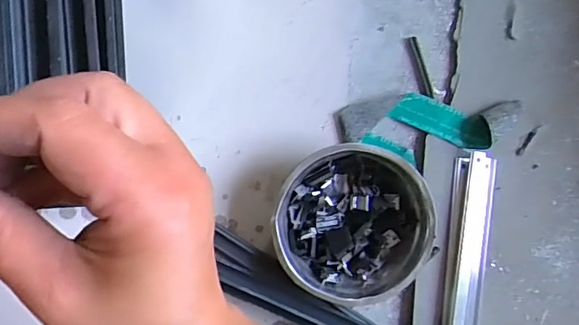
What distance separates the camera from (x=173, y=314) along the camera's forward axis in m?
0.16

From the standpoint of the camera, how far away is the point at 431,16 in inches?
23.59

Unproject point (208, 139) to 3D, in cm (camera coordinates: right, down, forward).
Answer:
(-9.8, -2.8, 57.0)

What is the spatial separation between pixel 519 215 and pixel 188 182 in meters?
0.56

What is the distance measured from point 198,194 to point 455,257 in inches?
19.45

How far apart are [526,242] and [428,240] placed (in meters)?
0.15

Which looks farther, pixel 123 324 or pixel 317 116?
pixel 317 116

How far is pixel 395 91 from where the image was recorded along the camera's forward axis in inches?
23.51

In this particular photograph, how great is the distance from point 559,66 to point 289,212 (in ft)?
1.27

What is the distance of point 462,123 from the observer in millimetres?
592

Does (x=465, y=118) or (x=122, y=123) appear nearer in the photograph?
(x=122, y=123)

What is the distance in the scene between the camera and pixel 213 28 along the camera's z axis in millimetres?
564

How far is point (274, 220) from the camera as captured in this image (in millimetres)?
532

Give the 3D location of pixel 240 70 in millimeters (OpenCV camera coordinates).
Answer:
(-59, -112, 577)

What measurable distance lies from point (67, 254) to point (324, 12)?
0.49 metres

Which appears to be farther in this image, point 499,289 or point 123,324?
point 499,289

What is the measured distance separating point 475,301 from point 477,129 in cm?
21.2

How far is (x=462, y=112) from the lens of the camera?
1.947 feet

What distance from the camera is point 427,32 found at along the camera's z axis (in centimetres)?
59.8

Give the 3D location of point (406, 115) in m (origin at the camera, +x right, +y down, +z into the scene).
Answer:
(0.146, -0.059, 0.589)

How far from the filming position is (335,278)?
561 millimetres
